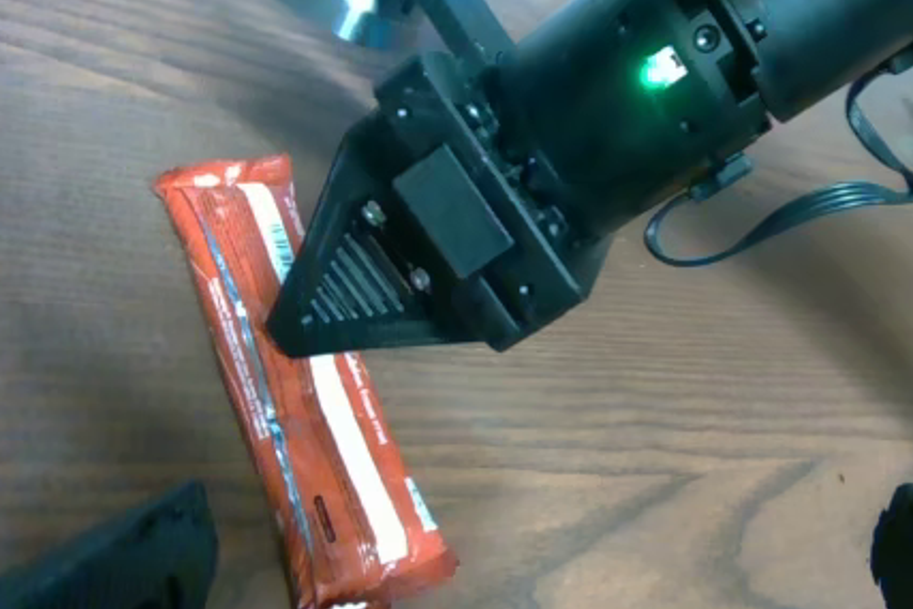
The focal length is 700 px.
the crinkled orange-and-white packet at pixel <368, 556> depth (from camera):
8.3 inches.
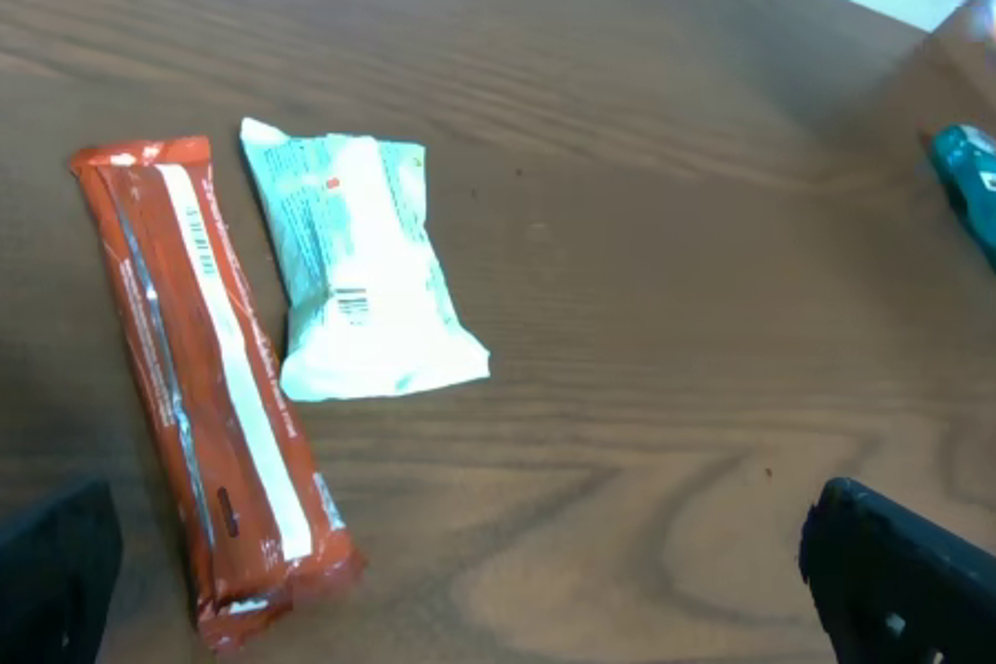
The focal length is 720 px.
the packet at pixel <271, 554> depth (from camera):
8.2 inches.
